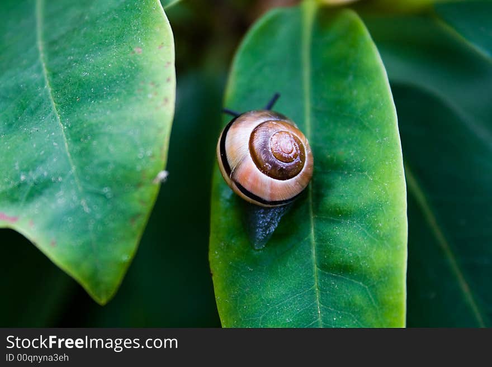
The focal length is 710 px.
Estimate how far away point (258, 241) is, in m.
0.14
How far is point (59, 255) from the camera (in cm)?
12.3
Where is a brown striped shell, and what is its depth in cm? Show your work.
Pixel: (265, 158)
Endpoints: (230, 122), (298, 194)
Apparent span = √((298 − 230)² + (194 − 122)²) = 99 px
Physical span ≈ 2.1 cm
Depth = focal length × physical span / apparent span = 710 × 2.1 / 99 = 15.1 cm
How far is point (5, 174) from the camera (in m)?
0.13
